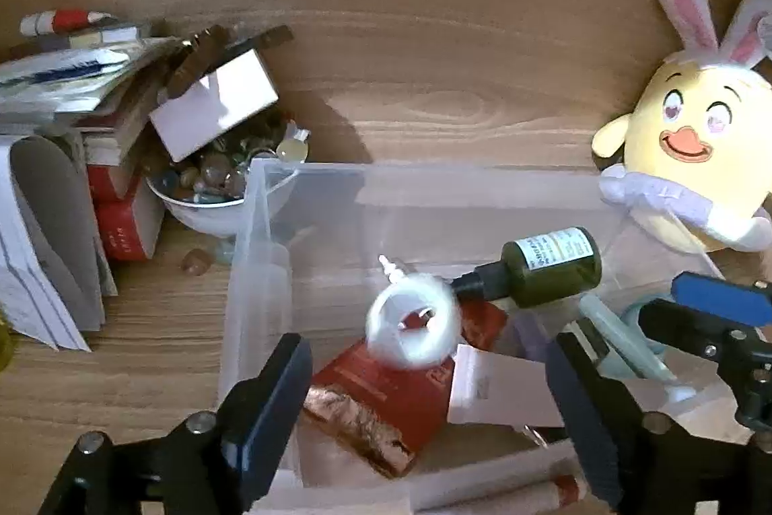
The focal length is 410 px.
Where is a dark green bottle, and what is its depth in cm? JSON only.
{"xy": [544, 268], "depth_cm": 22.7}
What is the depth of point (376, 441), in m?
0.151
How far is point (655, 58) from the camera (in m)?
0.342
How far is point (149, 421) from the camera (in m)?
0.156
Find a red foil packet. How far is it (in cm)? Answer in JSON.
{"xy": [383, 410], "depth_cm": 16.0}
